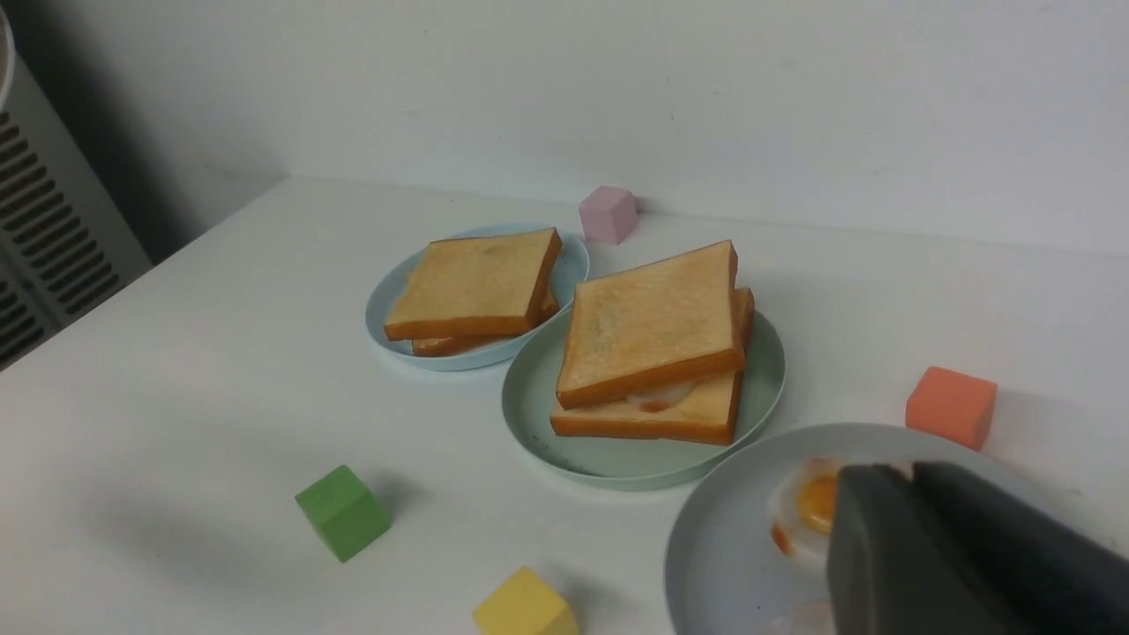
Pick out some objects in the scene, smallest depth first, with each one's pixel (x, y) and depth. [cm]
- gray plate: [725, 574], 40.8 cm
- orange cube: [953, 406], 41.7 cm
- fried egg: [801, 509], 41.8 cm
- green cube: [344, 512], 46.4 cm
- toast slice: [708, 413], 47.1 cm
- fried egg: [661, 399], 48.2 cm
- toast slice: [670, 321], 49.4 cm
- green plate: [528, 392], 54.9 cm
- toast slice: [438, 347], 59.9 cm
- toast slice: [492, 286], 60.8 cm
- light blue plate: [571, 267], 65.6 cm
- pink cube: [609, 214], 66.3 cm

